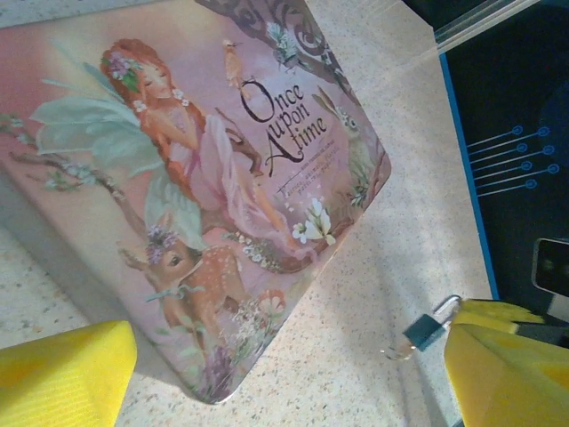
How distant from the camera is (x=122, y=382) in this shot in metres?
0.088

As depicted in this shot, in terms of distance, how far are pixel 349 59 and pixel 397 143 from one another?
0.458 feet

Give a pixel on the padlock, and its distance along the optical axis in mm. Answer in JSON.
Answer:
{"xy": [425, 329], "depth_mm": 257}

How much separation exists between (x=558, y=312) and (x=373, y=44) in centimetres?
43.7

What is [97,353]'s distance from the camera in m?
0.077

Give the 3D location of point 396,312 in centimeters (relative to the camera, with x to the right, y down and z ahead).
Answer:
(13.5, 12.0, 41.7)

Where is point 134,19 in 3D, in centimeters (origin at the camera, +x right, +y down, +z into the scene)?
(-7.3, -9.5, 16.8)

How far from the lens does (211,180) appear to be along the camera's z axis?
17.8cm

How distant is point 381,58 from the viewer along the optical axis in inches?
21.28

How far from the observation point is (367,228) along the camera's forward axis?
1.355 feet

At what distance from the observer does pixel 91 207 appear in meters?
0.137

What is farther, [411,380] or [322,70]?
[411,380]

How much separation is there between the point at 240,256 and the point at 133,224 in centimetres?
5.6

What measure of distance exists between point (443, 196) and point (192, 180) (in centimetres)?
52.0

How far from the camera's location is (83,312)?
0.196m

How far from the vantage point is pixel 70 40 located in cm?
14.5

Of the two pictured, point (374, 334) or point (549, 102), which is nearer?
point (374, 334)
